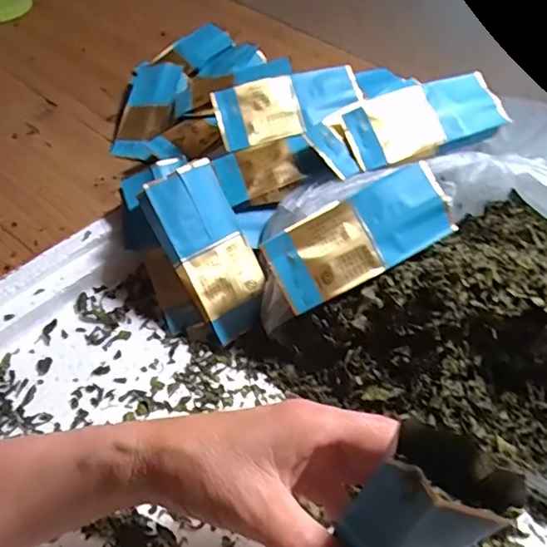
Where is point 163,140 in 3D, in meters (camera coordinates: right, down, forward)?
(-0.107, -0.130, 0.489)

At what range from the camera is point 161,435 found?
9.25 inches

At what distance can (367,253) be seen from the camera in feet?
1.126

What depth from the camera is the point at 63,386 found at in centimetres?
35.1

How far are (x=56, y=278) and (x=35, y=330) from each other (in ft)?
0.135

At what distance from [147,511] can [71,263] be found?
0.191 m

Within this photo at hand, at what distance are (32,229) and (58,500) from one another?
29.6cm

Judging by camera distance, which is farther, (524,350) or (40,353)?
(40,353)

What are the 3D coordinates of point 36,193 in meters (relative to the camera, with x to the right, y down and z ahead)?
(-0.231, -0.078, 0.491)

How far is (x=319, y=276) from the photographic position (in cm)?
34.1

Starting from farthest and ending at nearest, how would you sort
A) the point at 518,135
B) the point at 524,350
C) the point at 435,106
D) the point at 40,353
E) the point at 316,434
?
the point at 518,135 → the point at 435,106 → the point at 40,353 → the point at 524,350 → the point at 316,434

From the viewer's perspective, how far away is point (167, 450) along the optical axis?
228 mm

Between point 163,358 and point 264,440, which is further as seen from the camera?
point 163,358

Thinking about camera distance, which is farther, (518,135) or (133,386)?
(518,135)

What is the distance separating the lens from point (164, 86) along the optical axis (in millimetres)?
569

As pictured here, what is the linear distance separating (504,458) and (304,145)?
0.924ft

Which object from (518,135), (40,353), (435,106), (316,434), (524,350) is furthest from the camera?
(518,135)

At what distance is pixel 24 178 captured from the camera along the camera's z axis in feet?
1.610

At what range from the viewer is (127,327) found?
0.384 metres

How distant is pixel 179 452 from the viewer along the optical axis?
0.742 ft

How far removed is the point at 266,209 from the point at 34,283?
0.190 m

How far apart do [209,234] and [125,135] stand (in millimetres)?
249

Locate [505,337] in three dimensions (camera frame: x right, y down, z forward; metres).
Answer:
(0.149, 0.041, 0.323)
